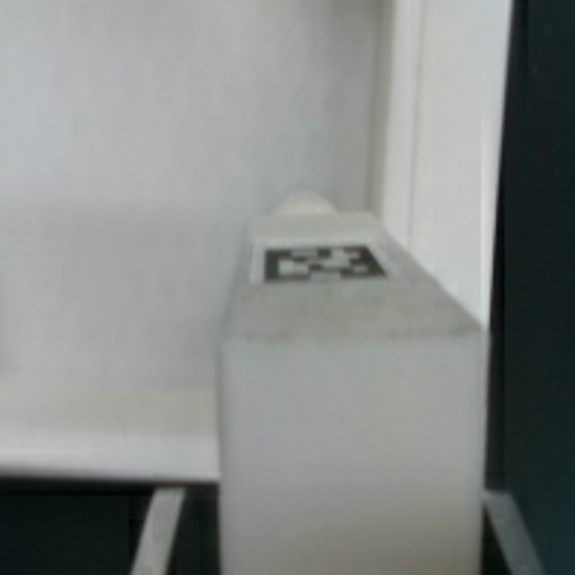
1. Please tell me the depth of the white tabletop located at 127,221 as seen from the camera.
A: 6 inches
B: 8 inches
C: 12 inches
A
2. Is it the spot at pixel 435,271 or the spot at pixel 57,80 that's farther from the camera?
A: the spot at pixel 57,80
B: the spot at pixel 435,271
A
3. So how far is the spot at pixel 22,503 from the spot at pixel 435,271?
5 inches
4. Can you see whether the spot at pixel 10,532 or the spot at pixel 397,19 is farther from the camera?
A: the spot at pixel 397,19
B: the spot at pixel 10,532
B
